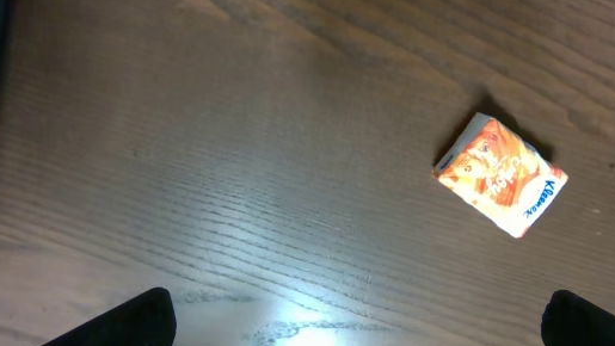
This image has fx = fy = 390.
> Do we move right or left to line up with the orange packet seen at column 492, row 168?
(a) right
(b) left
(a) right
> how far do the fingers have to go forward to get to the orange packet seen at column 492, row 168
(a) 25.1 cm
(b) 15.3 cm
(b) 15.3 cm
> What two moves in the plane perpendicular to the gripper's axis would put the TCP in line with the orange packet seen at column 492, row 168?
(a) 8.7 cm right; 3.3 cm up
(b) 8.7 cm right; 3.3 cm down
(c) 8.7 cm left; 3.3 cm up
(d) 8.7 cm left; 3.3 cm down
(b) 8.7 cm right; 3.3 cm down
